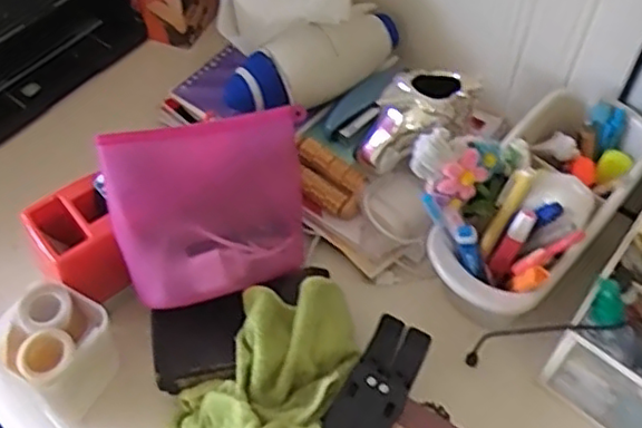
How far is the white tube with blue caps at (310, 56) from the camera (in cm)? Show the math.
Opposite edges: (224, 100), (398, 31)
Physical span ≈ 19.5 cm
Span in pixels = sqrt((398 - 224)^2 + (100 - 31)^2) = 187 px
Focal length ≈ 700 px
Distance = focal length * physical span / span in pixels = 700 * 19.5 / 187 = 73.0 cm
